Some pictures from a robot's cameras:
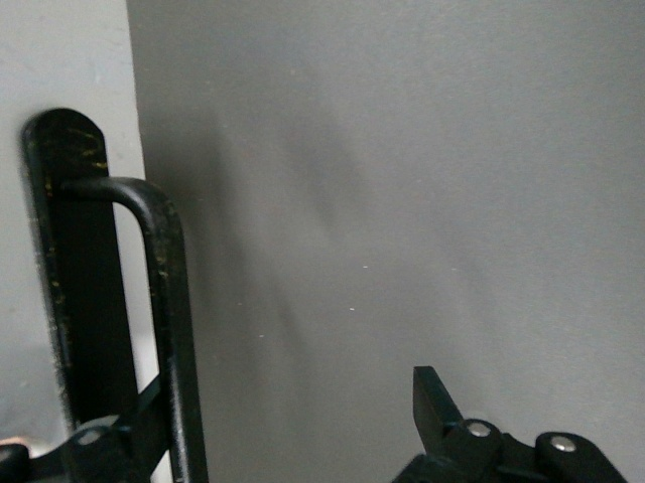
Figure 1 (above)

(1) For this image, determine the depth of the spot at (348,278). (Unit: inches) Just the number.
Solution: 10.8
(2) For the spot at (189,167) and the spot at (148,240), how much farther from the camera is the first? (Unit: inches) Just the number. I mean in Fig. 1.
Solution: 6.6
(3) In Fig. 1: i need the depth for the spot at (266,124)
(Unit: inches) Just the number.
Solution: 10.4
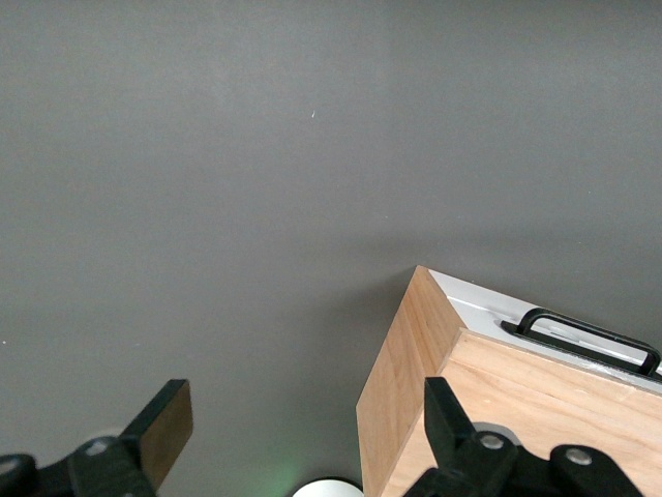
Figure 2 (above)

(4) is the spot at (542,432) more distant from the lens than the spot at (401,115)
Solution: no
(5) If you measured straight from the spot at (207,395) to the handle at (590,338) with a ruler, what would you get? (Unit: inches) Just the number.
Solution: 21.8
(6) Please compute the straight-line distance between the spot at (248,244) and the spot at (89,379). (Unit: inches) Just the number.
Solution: 13.9
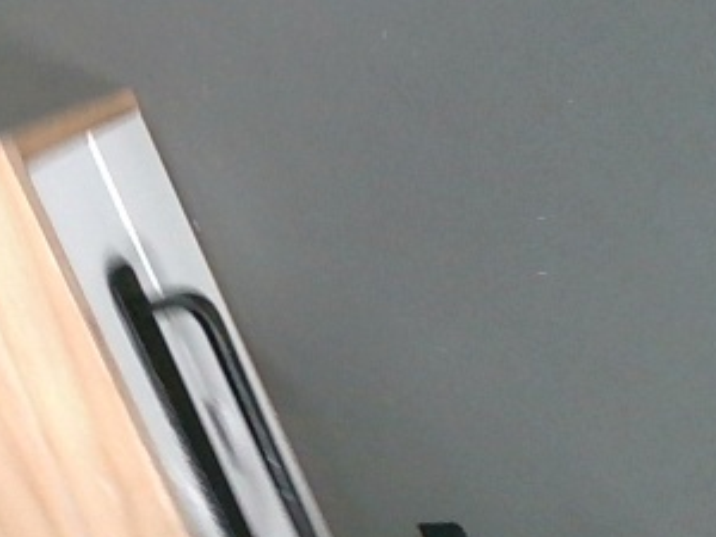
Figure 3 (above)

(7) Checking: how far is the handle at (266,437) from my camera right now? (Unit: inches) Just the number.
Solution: 15.7
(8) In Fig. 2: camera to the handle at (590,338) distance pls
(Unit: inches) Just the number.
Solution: 18.6
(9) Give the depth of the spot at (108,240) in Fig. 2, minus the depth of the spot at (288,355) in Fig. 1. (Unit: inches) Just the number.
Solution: 10.9
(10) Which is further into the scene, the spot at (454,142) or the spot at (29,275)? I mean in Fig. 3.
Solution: spot at (454,142)
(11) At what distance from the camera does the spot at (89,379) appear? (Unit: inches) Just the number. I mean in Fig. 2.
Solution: 25.2
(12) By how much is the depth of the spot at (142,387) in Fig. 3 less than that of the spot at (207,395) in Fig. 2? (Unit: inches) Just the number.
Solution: 11.0
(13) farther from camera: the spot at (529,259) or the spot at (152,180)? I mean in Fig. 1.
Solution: spot at (152,180)
